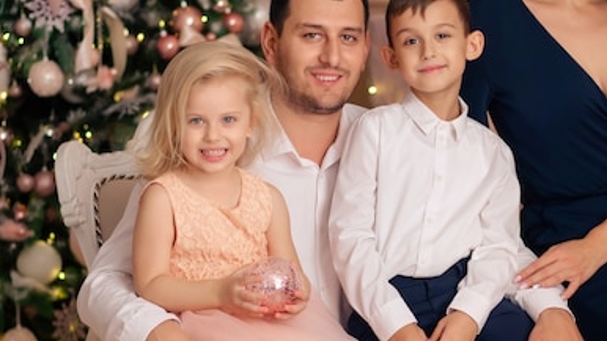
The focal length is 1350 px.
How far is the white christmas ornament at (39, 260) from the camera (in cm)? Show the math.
Opposite edges: (16, 262), (62, 262)
Physical size ≈ 12.8 cm
Apparent size = 62 - 16 = 46 px
Distance = focal length * physical size / apparent size = 1350 * 12.8 / 46 = 375.7 cm
